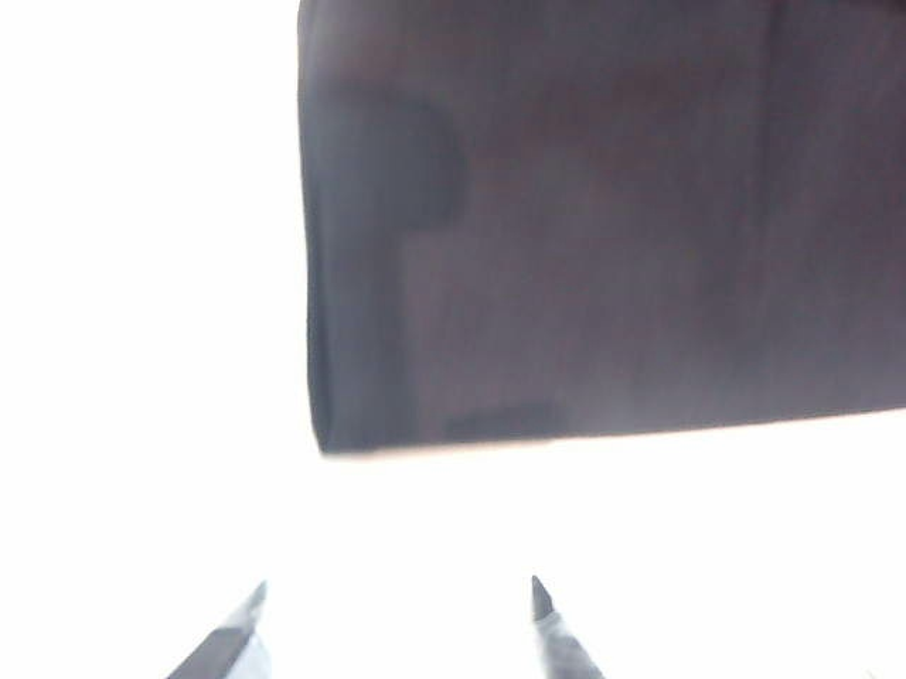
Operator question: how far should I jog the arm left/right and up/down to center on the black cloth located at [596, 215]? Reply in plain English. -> Relative to where the gripper currently aims, the black cloth located at [596, 215] lies 1.7 inches to the right and 1.0 inches up.
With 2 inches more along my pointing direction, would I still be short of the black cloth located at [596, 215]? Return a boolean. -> True
